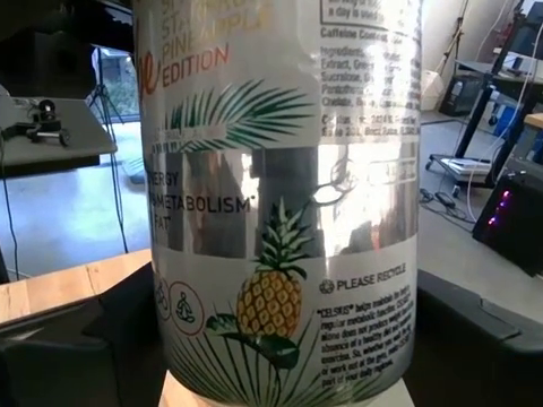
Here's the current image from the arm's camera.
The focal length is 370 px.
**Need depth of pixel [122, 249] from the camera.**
207.0 centimetres

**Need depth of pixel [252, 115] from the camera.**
6.1 centimetres

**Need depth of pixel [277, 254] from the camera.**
6.4 centimetres

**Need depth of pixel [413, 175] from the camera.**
7.4 centimetres

